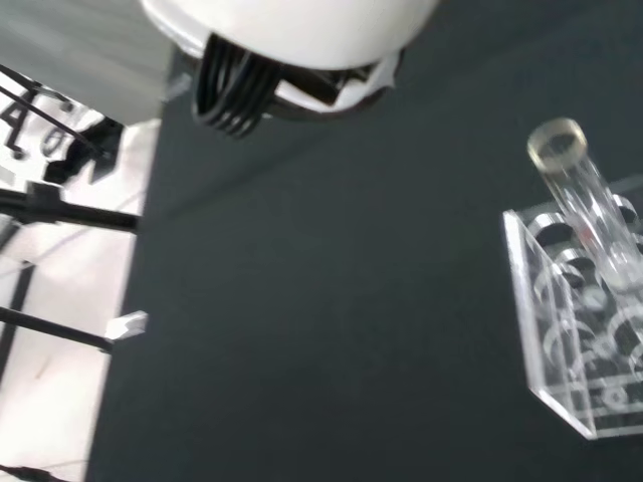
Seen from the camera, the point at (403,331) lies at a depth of 36.9 cm.
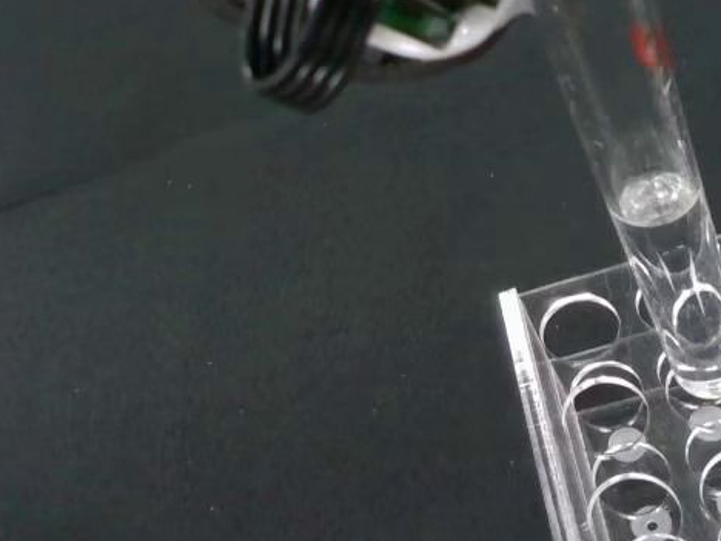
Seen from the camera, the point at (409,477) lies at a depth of 30.5 cm.
